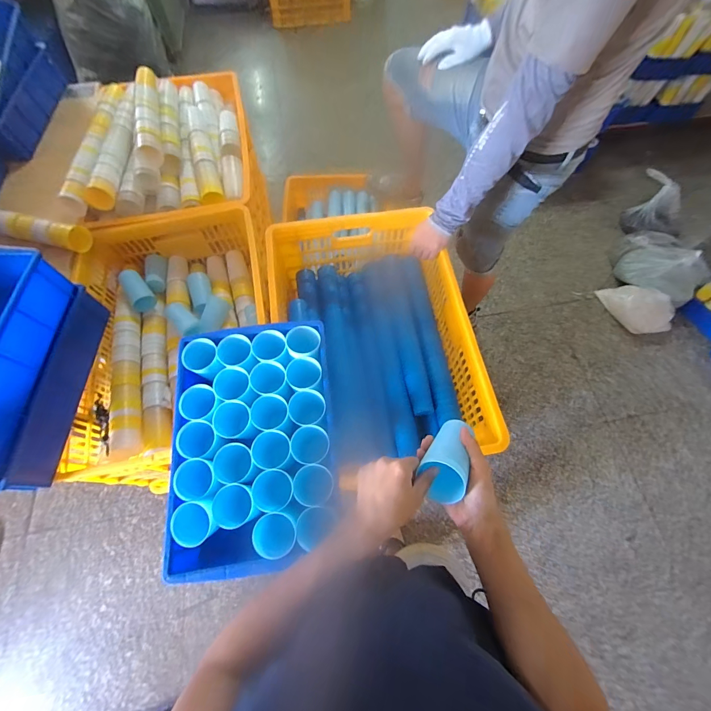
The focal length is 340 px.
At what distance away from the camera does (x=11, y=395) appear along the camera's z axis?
535 mm

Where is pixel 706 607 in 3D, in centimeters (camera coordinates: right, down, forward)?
(115.6, 83.0, 110.8)

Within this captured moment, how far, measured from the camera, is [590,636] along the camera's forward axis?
1093mm

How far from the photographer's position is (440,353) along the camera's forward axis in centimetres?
91.0

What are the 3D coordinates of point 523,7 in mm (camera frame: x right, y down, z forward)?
(316, -654, 632)

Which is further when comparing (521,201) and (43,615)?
(43,615)

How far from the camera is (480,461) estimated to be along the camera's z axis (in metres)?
0.441

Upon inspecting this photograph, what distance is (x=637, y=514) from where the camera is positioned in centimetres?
124.4

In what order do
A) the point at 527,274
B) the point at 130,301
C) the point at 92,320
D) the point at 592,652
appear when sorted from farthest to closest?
the point at 527,274 → the point at 592,652 → the point at 130,301 → the point at 92,320

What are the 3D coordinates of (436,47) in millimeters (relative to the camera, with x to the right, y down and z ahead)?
(208, -792, 864)

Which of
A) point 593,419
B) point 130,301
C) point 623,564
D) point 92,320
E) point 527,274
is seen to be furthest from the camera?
point 527,274

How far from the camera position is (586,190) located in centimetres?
193.0

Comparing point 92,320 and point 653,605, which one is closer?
point 92,320

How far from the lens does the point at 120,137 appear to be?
0.895m

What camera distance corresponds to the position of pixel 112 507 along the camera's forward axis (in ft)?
4.085

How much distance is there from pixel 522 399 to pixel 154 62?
2.499 metres

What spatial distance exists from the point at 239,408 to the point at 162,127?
33.28 inches

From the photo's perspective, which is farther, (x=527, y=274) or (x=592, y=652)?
(x=527, y=274)

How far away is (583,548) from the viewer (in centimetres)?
120.7

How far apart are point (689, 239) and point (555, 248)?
0.714 m

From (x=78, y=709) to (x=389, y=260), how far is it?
5.378 feet

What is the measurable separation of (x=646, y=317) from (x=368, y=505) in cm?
167.1

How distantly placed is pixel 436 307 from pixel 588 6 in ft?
1.957
